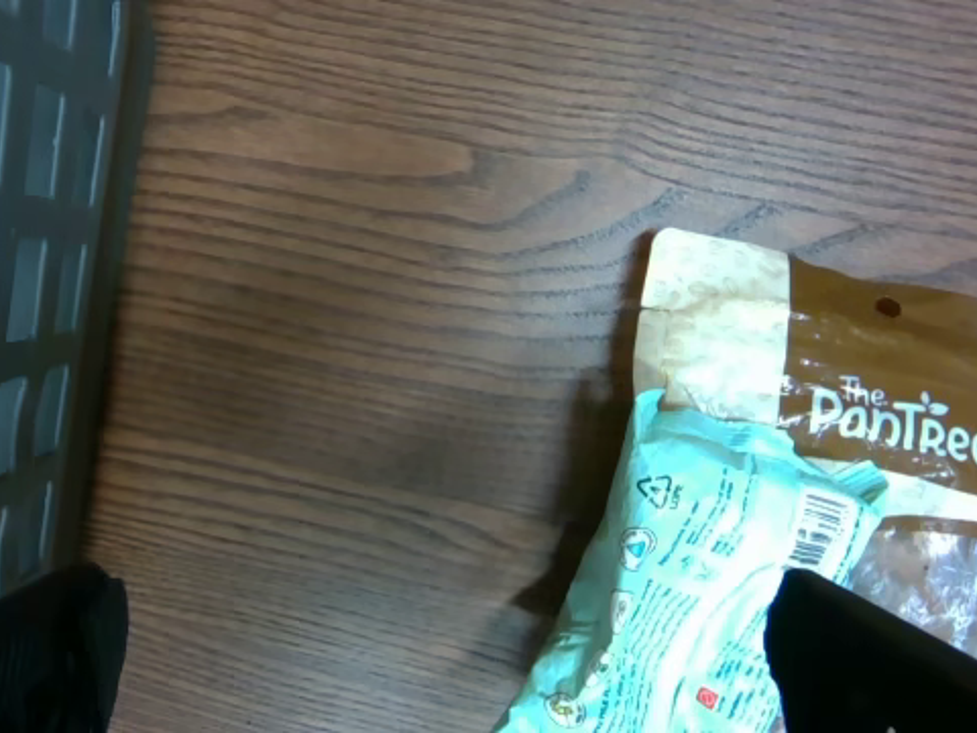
**Question:** Which side of the teal packet near (725, 512) is the inner side, facing the PanTree pouch near (910, 377), in the image, left or right?
**Answer:** Right.

**Question:** If the robot collected items in top-down order as shown in the photo, which of the teal packet near (725, 512) or the PanTree pouch near (910, 377) would be collected earlier?
**Answer:** The PanTree pouch.

**Question:** If sunlight bounced off a mirror at the PanTree pouch near (910, 377) and landed on the teal packet near (725, 512), which way in the frame would the reflected light travel, right or left?
**Answer:** Left.

**Question:** If the items were listed from top to bottom as they appear in the image, would the teal packet near (725, 512) come before the PanTree pouch near (910, 377)?
**Answer:** No.

